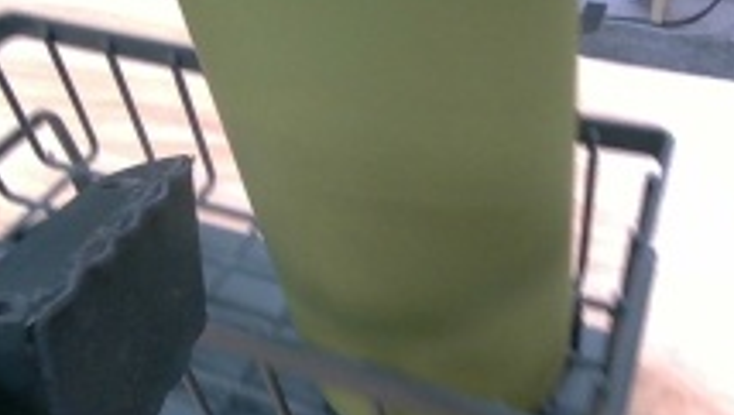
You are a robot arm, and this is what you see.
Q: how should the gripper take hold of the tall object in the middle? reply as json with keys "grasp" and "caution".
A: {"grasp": "close on its smooth sides from opposite directions and lift straight up", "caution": "keep clear of the wire bars around it"}
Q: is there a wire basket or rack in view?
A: yes, there's a dark wire basket in view.
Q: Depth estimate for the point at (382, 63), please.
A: 0.111m
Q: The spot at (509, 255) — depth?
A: 0.143m
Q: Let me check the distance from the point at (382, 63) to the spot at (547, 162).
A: 0.042m
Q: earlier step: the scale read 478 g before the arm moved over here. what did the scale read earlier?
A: 478 g
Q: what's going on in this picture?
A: a smooth yellow-green object stands in a dark wire basket on a light surface, with a dark gripper finger at the left edge.
